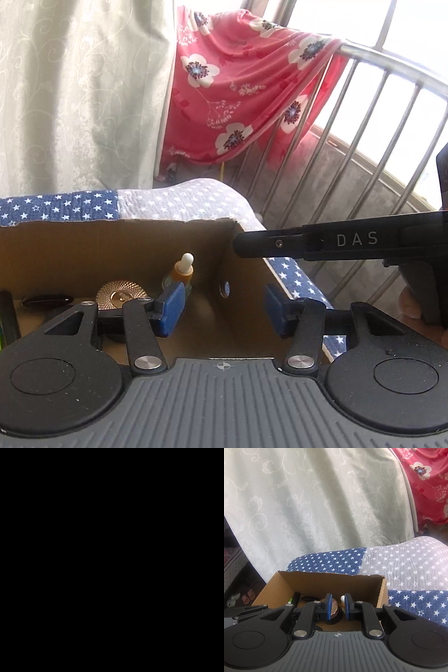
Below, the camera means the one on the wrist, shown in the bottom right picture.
I need to know which of the star-patterned cover at (408, 569) and pixel (407, 528) is farther from the camera. Tell me briefly.
Farther: pixel (407, 528)

I need to know which of pixel (345, 618) and pixel (297, 597) is farther from the camera. Tell me briefly.
Farther: pixel (297, 597)

I need to know which of pixel (369, 484) and pixel (314, 568) is farther from the camera. Tell me briefly.
Farther: pixel (369, 484)

I need to know which of pixel (395, 537) and pixel (338, 590) is farther from the camera. Tell me briefly.
Farther: pixel (395, 537)

